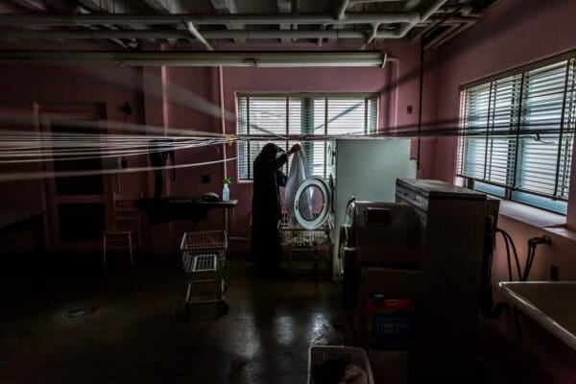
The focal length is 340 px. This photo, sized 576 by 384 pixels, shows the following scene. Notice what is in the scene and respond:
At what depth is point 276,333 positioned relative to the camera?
2955mm

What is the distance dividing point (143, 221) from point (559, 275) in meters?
4.75

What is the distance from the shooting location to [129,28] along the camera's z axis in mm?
3768

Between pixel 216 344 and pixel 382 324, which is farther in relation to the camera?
pixel 216 344

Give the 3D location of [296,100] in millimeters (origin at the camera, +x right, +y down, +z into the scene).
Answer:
(115, -1296, 4793)

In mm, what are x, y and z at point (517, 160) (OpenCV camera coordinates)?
(2027, -275, 2990)

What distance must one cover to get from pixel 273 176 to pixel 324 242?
110cm

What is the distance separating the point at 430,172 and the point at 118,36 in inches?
163

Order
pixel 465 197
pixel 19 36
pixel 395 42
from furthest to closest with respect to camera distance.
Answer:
pixel 395 42, pixel 19 36, pixel 465 197

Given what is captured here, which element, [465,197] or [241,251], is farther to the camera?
[241,251]

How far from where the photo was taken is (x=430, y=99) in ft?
15.3

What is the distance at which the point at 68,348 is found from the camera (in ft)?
9.02

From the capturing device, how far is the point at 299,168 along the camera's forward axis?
4219mm

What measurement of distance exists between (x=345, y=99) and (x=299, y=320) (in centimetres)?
306

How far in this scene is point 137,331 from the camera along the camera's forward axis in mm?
2992

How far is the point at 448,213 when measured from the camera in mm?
2096

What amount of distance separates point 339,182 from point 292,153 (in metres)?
0.75

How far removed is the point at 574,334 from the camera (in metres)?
1.29

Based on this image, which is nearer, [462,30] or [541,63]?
[541,63]

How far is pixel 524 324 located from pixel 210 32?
392cm

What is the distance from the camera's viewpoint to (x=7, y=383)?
2371 mm

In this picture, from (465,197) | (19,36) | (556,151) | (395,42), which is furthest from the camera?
(395,42)

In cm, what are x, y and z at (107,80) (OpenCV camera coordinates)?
(-249, -154, 466)
